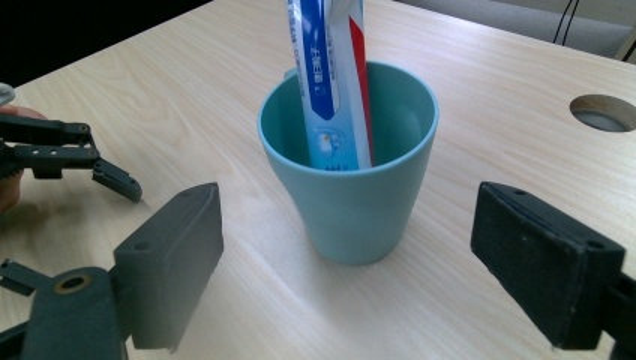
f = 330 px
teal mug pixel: (353, 180)
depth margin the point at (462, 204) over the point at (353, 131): 6.9 cm
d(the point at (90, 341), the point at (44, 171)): 27.1 cm
